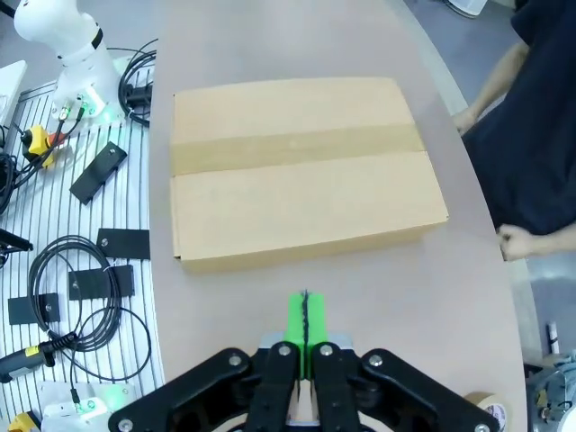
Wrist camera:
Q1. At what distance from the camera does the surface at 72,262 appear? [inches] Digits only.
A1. 22.3

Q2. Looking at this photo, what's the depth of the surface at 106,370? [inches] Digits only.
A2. 20.2

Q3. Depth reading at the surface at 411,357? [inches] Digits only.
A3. 17.3

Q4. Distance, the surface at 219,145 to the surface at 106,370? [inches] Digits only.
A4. 18.9

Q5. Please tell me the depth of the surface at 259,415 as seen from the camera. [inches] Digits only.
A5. 3.0

